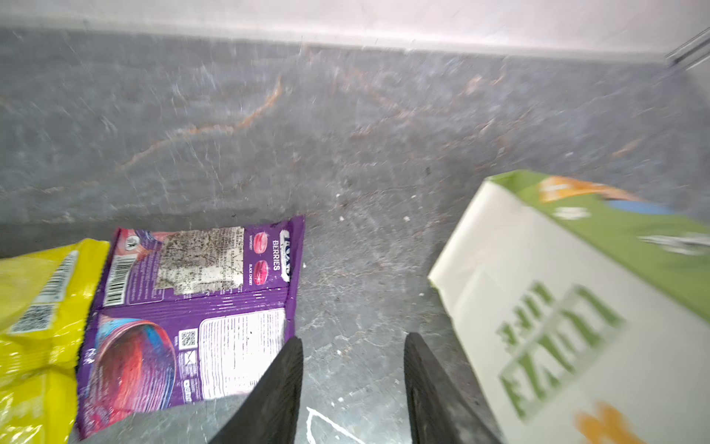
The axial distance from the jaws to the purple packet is 2.7 inches.
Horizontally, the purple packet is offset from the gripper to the left.
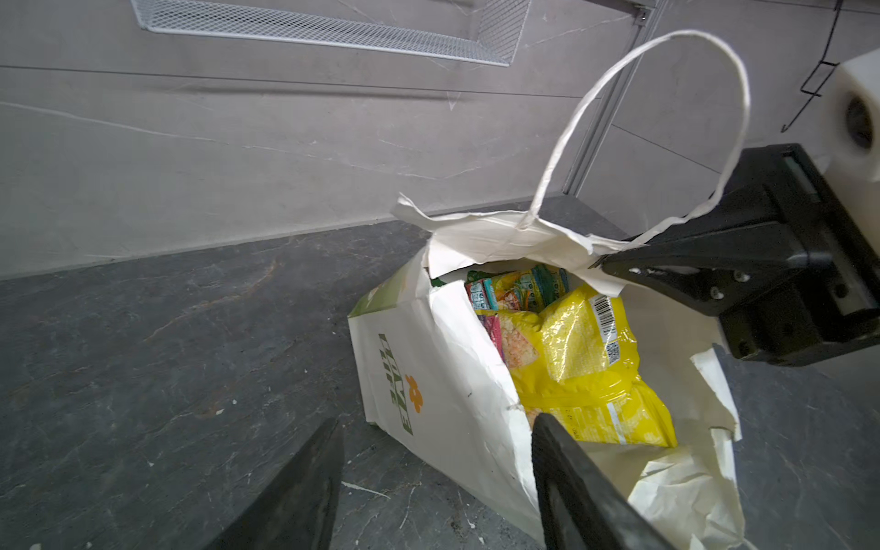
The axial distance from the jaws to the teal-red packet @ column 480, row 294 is 7.2 inches.
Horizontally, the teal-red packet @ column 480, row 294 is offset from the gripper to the right.
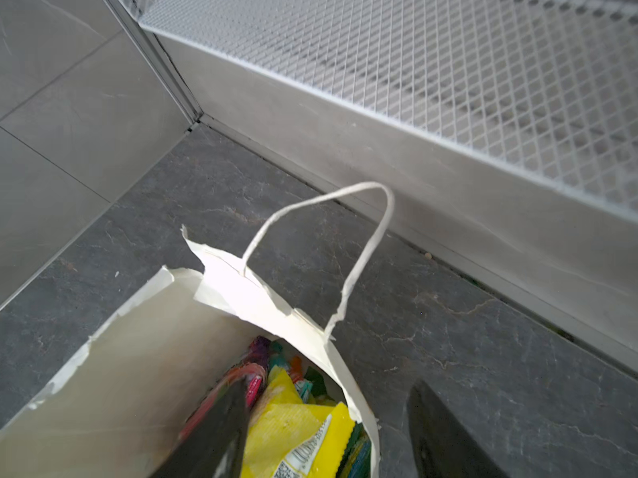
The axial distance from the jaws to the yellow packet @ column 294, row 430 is 1.8 inches.
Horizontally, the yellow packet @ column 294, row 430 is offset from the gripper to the left.
